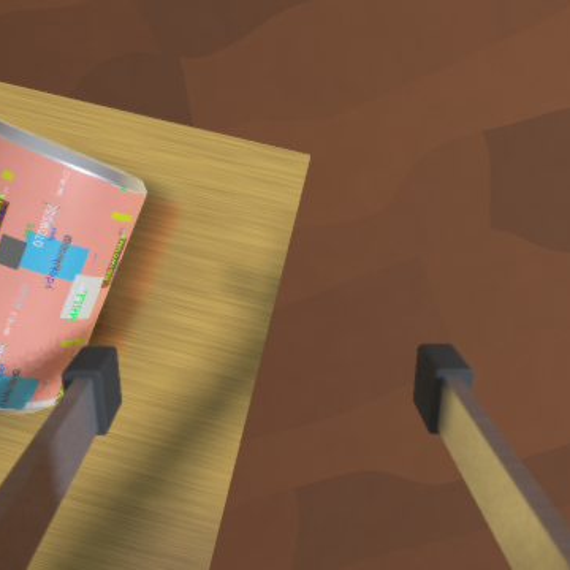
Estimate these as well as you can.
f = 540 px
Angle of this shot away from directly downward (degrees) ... 6
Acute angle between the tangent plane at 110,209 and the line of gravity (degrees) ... 29
